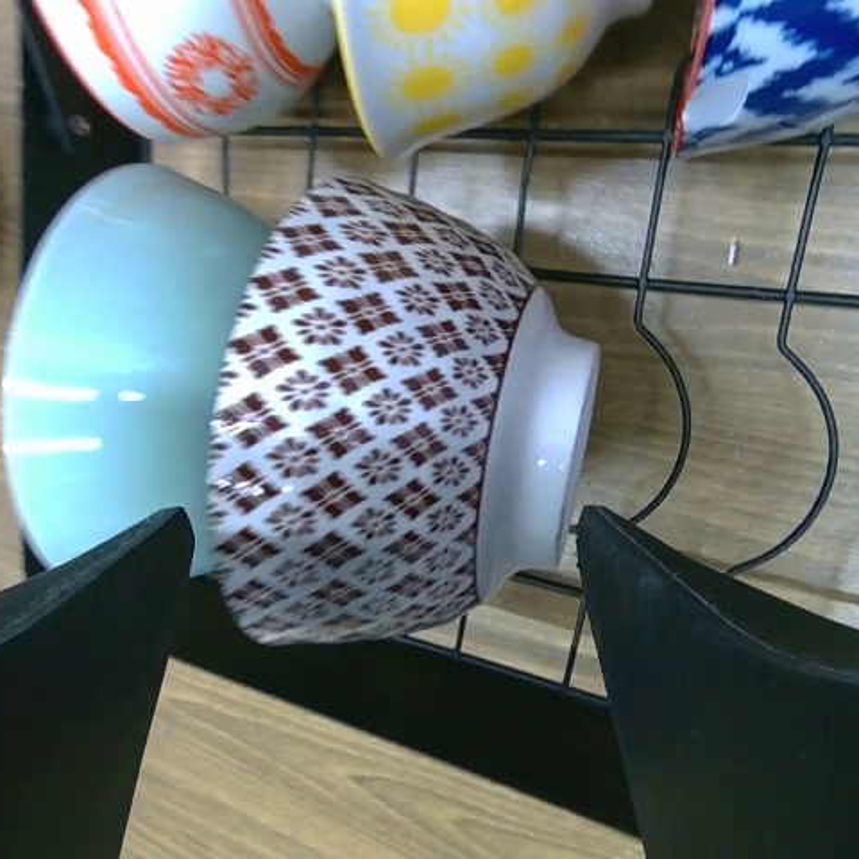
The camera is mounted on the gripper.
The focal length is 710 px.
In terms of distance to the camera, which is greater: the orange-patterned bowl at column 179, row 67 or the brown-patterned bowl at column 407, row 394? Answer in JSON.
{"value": "orange-patterned bowl"}
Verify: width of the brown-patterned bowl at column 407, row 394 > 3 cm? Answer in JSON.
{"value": true}
